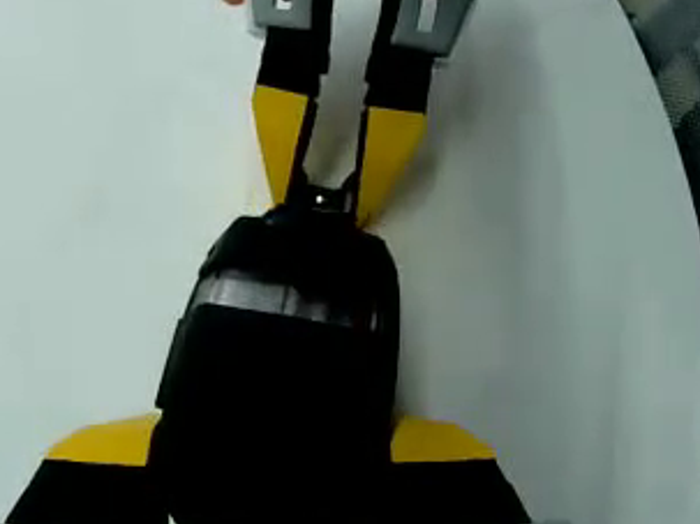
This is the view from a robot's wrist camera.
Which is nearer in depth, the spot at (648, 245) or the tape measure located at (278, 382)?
The tape measure located at (278, 382).
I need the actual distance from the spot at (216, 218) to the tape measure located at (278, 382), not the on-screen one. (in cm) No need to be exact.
Approximately 13 centimeters.
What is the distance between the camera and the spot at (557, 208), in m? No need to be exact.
Approximately 0.22 meters.
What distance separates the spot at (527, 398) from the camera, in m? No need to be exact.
Approximately 0.18 meters.
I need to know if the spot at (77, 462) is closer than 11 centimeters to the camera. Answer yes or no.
Yes.
